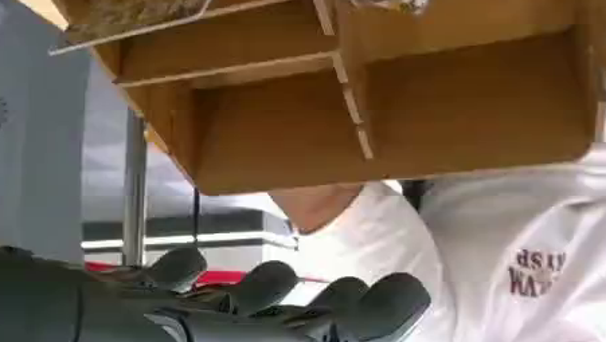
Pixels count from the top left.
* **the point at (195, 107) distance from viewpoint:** 32.6 cm
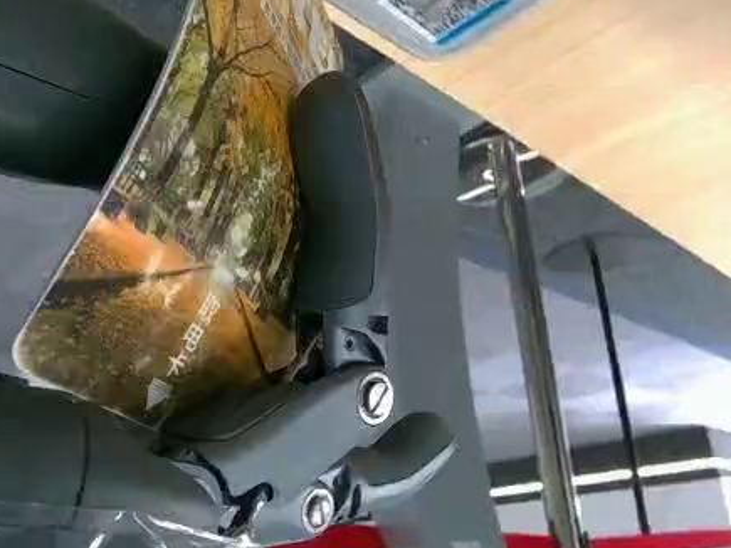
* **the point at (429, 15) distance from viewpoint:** 17.8 cm
